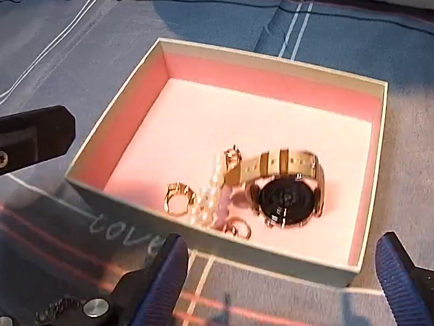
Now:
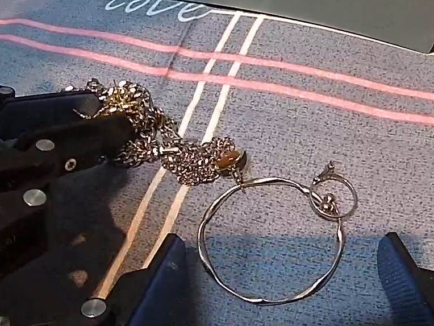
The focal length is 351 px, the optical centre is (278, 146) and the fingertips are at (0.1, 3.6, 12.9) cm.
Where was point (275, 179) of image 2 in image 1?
out of view
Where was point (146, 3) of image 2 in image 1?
[122, 230]
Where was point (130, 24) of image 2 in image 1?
[110, 250]
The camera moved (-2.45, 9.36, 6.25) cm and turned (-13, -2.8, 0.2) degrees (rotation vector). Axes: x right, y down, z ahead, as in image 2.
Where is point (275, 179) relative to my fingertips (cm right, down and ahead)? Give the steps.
Same point in image 1: out of view, so can't triangulate
Depth by eye ≈ 14.2 cm
Right of the camera = (x - centre x) * depth / focal length = (275 - 278) * 14.2 / 351 = -0.1 cm
Down from the camera = (y - centre y) * depth / focal length = (179 - 146) * 14.2 / 351 = 1.3 cm
Offset = (right, down, depth) - fingertips = (-0.1, 1.3, 14.2) - (0.1, 3.6, 12.9) = (-0.2, -2.3, 1.3) cm
Between the fingers? no
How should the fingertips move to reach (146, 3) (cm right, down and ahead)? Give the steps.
Same point in image 1: (122, 230)
Lens distortion: too large to triangulate
Depth by eye ≈ 18.7 cm
Right of the camera ≈ -7.9 cm
Down from the camera ≈ -8.6 cm
Offset = (right, down, depth) - fingertips = (-7.9, -8.6, 18.7) - (0.1, 3.6, 12.9) = (-8.0, -12.2, 5.8) cm
Between the fingers? no
